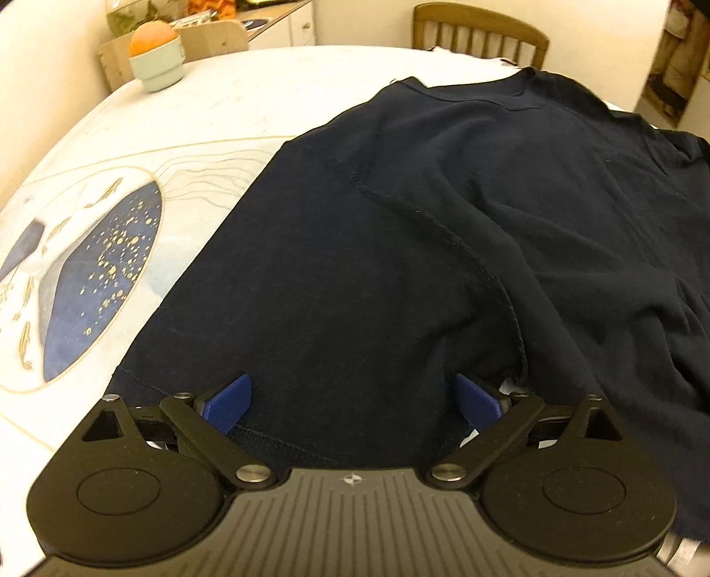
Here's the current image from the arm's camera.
The surface at x=128, y=379 or the surface at x=503, y=51, which one's closer?
[1] the surface at x=503, y=51
[2] the surface at x=128, y=379
2
Need the closer of the surface at x=373, y=202 and the surface at x=599, y=180 to the camera.
[1] the surface at x=373, y=202
[2] the surface at x=599, y=180
1
Tell me how far into the scene the surface at x=186, y=369 sits, measured from the camera.
[1] 15.8 cm
[2] 9.2 cm
1
how about the surface at x=594, y=333, is it farther than 10 cm from the camera
[1] No
[2] Yes
2
